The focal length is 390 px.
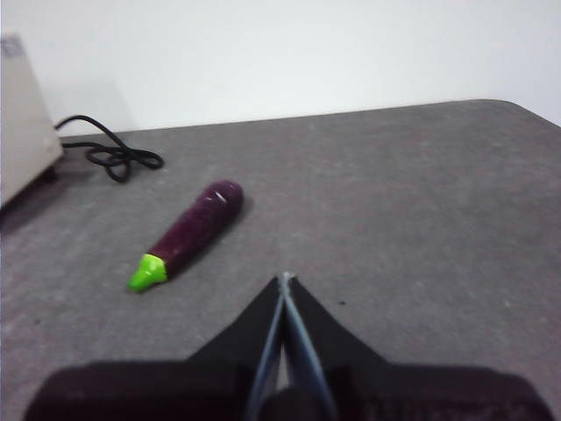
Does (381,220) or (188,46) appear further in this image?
(188,46)

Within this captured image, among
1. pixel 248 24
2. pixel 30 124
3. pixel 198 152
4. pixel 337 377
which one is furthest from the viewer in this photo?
pixel 248 24

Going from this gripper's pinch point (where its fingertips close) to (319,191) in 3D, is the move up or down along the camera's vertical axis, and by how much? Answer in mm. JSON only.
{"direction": "up", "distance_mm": 47}

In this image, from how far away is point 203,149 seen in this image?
0.651 meters

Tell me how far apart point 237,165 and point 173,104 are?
27.3 centimetres

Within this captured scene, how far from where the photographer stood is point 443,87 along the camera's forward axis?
75.2 cm

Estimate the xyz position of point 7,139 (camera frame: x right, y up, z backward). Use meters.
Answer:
(-0.335, 0.084, -0.473)

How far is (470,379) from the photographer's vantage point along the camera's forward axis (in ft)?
0.184

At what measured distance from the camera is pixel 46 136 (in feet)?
1.816

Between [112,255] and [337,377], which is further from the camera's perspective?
[112,255]

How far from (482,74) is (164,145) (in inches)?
23.39

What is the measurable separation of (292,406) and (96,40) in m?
0.775

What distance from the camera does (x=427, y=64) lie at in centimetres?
72.9

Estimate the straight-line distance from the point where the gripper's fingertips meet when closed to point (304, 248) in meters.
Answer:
0.250

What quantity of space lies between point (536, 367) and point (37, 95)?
629mm

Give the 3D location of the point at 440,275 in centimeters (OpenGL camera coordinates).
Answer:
(12.8, -5.6, -33.2)

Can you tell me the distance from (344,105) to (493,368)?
1.969ft

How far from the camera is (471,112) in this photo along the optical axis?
70.5 cm

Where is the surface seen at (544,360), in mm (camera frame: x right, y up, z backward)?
(166, -97, -255)

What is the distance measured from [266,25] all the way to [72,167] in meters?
0.398

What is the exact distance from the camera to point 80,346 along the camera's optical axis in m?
0.296

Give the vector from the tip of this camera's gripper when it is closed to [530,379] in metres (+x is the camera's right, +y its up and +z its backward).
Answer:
(0.150, -0.079, -0.110)

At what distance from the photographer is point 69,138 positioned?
778 mm

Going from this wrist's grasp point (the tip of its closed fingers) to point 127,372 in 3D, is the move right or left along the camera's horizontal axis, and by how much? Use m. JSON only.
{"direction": "left", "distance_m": 0.022}

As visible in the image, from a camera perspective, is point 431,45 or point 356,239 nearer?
point 356,239

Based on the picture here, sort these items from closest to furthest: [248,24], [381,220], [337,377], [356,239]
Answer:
[337,377] → [356,239] → [381,220] → [248,24]

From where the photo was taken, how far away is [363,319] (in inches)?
11.66
